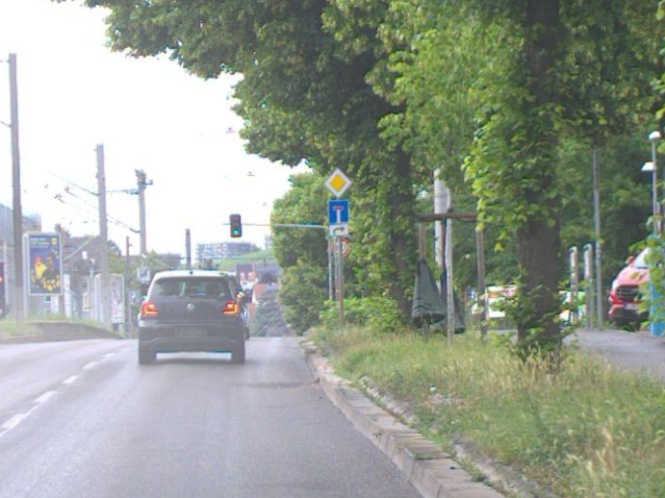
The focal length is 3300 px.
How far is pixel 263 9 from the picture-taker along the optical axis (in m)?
50.2

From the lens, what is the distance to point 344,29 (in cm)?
5002

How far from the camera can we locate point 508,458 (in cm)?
2113

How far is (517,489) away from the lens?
19.3 meters

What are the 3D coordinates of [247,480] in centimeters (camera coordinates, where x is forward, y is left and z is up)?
(2234, 57, -156)

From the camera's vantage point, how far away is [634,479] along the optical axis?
56.8 feet

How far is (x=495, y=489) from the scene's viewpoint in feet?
63.4

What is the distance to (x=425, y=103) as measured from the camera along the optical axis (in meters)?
51.4

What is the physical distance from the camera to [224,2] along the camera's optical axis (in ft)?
168

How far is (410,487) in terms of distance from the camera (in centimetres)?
2187
